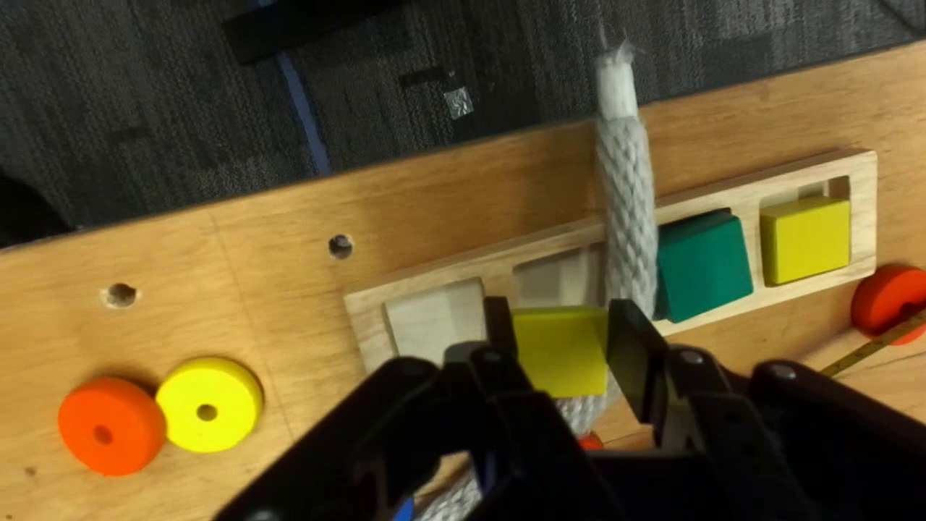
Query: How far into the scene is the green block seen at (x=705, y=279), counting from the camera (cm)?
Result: 19.8 centimetres
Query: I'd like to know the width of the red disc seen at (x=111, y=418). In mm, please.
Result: 36 millimetres
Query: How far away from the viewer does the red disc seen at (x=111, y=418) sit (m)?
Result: 0.187 metres
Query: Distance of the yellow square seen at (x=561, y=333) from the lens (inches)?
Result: 6.5 inches
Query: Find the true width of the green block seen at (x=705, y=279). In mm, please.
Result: 35 millimetres
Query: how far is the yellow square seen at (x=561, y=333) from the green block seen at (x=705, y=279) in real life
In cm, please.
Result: 7.0 centimetres
